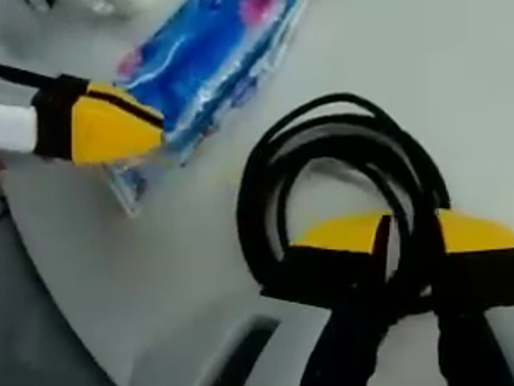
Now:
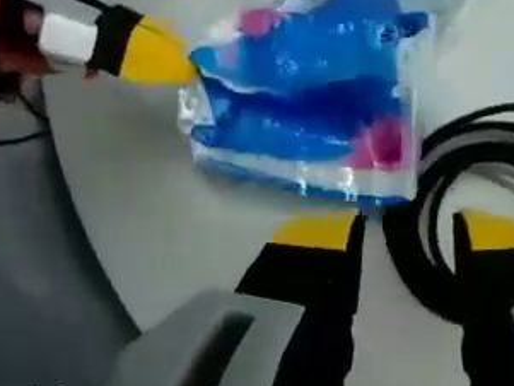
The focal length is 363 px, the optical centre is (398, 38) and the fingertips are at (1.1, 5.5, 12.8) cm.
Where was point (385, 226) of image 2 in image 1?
[244, 248]
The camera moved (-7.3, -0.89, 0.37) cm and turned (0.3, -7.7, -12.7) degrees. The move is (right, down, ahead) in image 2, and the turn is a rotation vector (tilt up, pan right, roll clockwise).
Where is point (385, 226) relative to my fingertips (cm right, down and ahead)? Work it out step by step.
In image 1: (244, 248)
Lens distortion: too large to triangulate
Depth ≈ 15.8 cm
Right of the camera ≈ -0.7 cm
Down from the camera ≈ 9.1 cm
Offset = (right, down, depth) - fingertips = (-0.7, 9.1, 15.8) - (1.1, 5.5, 12.8) = (-1.8, 3.6, 3.0) cm
If I closed now, would that point be between the fingertips? no
